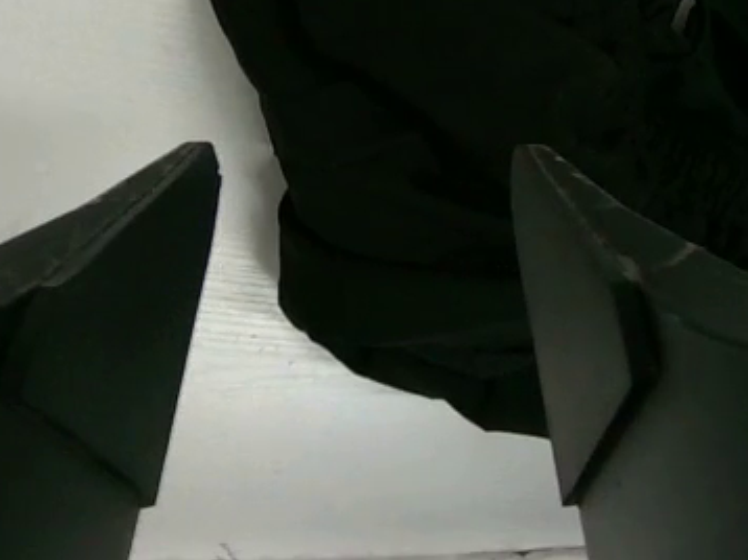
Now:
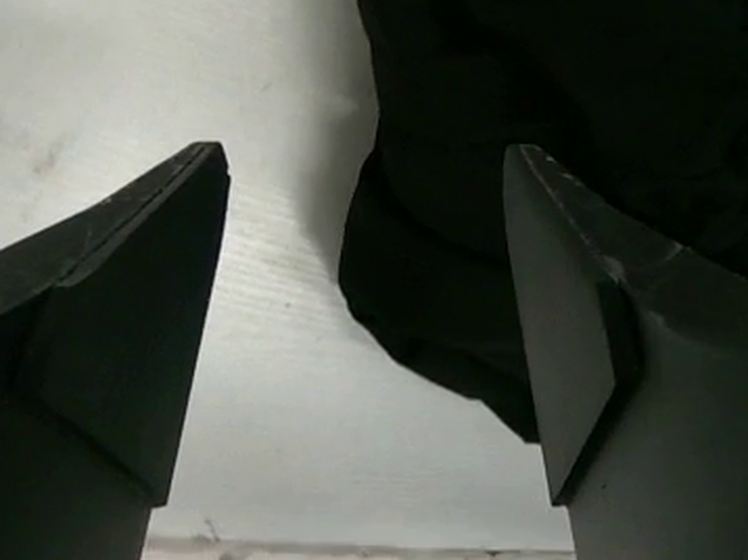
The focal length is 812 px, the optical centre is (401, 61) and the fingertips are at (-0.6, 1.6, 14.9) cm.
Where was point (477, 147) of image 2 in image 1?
[355, 164]
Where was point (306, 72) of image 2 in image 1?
[219, 128]
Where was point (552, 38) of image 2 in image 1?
[390, 60]
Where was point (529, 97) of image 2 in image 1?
[389, 114]
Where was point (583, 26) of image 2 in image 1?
[412, 45]
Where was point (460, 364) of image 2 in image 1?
[412, 366]
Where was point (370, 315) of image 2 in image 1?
[322, 334]
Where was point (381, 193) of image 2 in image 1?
[294, 221]
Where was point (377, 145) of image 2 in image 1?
[286, 180]
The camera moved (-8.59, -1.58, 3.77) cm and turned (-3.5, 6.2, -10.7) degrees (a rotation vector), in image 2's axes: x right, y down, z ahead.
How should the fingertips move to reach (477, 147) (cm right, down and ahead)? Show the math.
Match in image 1: (355, 164)
Lens distortion: small
Corrected for the turn = (355, 164) rotated by (3.5, -6.2, 10.7) degrees = (253, 97)
Disparity in x = 253 - 477 = -224 px
Pixels from centre = 253 - 401 = -148 px
Depth = (focal length * move right - pixels from centre * move ahead) / disparity = (812 * (-8.59) - (-148) * 3.77) / (-224) = (-6975.08 - (-557.96)) / (-224) = -6417.12 / (-224) = 28.6 cm
Right of the camera = (x - centre x) * depth / focal length = (477 - 401) * 28.6 / 812 = 2.7 cm
Down from the camera = (y - centre y) * depth / focal length = (147 - 61) * 28.6 / 812 = 3.0 cm
From the fingertips = (right, down, depth) - fingertips = (2.7, 3.0, 28.6) - (-0.6, 1.6, 14.9) = (3.3, 1.4, 13.7) cm
Is that point where the fingertips would close? no
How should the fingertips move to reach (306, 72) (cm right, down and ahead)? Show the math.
Match in image 1: (219, 128)
Lens distortion: small
Corrected for the turn = (219, 128) rotated by (3.5, -6.2, 10.7) degrees = (120, 36)
Disparity in x = 120 - 306 = -186 px
Pixels from centre = 120 - 401 = -281 px
Depth = (focal length * move right - pixels from centre * move ahead) / disparity = (812 * (-8.59) - (-281) * 3.77) / (-186) = (-6975.08 - (-1059.37)) / (-186) = -5915.71 / (-186) = 31.8 cm
Right of the camera = (x - centre x) * depth / focal length = (306 - 401) * 31.8 / 812 = -3.7 cm
Down from the camera = (y - centre y) * depth / focal length = (72 - 61) * 31.8 / 812 = 0.4 cm
From the fingertips = (right, down, depth) - fingertips = (-3.7, 0.4, 31.8) - (-0.6, 1.6, 14.9) = (-3.1, -1.2, 16.9) cm
Is that point where the fingertips would close? no
